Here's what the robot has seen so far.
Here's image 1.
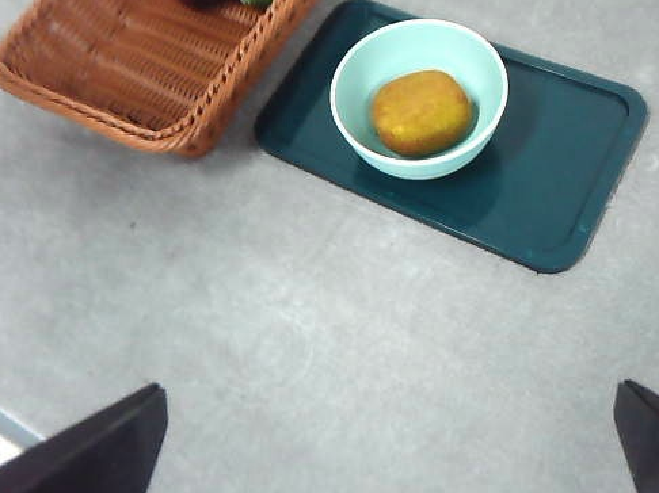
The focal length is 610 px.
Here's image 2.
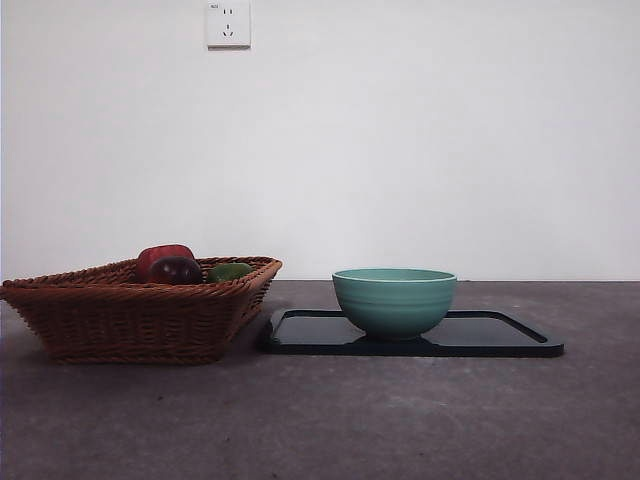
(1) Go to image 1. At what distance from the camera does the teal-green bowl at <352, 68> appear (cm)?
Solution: 43.5
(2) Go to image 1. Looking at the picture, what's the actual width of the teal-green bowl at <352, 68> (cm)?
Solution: 12.2
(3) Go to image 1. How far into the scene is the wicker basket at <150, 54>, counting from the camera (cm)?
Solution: 51.5
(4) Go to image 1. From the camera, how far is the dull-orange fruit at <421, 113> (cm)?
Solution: 41.7
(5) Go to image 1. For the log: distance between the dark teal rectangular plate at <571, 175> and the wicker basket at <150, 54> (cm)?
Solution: 35.8
